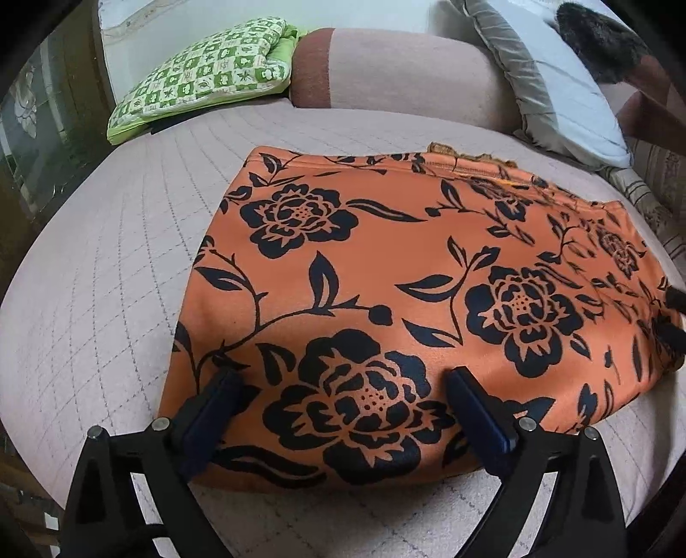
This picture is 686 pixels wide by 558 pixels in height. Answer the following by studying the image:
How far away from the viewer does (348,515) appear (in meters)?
0.087

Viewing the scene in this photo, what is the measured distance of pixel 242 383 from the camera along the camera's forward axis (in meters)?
0.103

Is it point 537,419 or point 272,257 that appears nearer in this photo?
point 537,419

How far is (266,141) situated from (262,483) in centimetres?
37.2

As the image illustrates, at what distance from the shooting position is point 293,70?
0.409m

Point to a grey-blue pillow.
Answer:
[552, 86]

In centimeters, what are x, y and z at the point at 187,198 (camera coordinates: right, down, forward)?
(-16.3, -9.9, 22.8)

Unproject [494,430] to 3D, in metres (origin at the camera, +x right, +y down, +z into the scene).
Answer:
(0.050, 0.045, 0.068)

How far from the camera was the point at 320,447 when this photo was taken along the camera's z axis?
9.1 cm

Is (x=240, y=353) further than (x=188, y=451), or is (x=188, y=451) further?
(x=240, y=353)

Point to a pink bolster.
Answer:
(386,68)

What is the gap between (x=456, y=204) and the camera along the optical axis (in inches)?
7.07

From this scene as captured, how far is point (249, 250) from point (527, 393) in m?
0.169

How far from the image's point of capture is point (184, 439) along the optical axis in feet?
0.200

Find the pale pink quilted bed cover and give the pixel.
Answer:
(94, 278)

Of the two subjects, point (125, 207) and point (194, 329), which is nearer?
point (194, 329)

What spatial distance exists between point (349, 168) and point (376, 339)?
5.82 inches

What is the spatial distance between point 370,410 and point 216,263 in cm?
10.9

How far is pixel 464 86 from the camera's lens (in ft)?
1.226

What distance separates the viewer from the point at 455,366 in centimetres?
11.1
